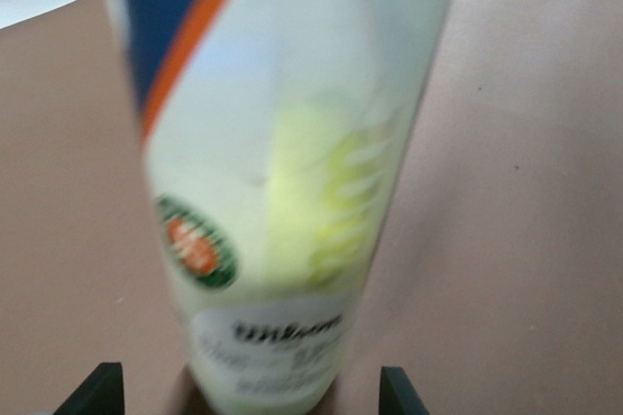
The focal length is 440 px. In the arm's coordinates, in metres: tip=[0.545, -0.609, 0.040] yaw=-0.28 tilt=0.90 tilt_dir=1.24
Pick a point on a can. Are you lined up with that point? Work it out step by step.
Can: at (276, 178)
Where the gripper would land, going straight down: (252, 392)
Error right in the image ≈ 0.005 m
Error up in the image ≈ 0.000 m
Image right, in the arm's axes = (cos(yaw), sin(yaw)) = (cos(-0.28), sin(-0.28)) = (0.961, -0.276)
Image up, in the arm's axes = (-sin(yaw), cos(yaw)) = (0.276, 0.961)
Move = error right × image right + error up × image up = 0.005 × (0.961, -0.276) + 0.000 × (0.276, 0.961) = (0.005, -0.001) m
Target = tip + move = (0.545, -0.609) + (0.005, -0.001) = (0.550, -0.610) m
Distance to move = √(0.005² + (-0.001)²) = 0.005 m
Lined up (within 0.02 m)? 0.005 < 0.02, so yes
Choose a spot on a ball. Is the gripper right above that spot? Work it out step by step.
Ball: at (328, 194)
Where the gripper would land, going straight down: (252, 392)
Error right in the image ≈ 0.017 m
Error up in the image ≈ 0.002 m
Image right, in the arm's axes = (cos(yaw), sin(yaw)) = (cos(-0.28), sin(-0.28)) = (0.961, -0.276)
Image up, in the arm's axes = (-sin(yaw), cos(yaw)) = (0.276, 0.961)
Move = error right × image right + error up × image up = 0.017 × (0.961, -0.276) + 0.002 × (0.276, 0.961) = (0.017, -0.003) m
Target = tip + move = (0.545, -0.609) + (0.017, -0.003) = (0.562, -0.612) m
Distance to move = √(0.017² + (-0.003)²) = 0.017 m
Lined up (within 0.02 m)? 0.017 < 0.02, so yes
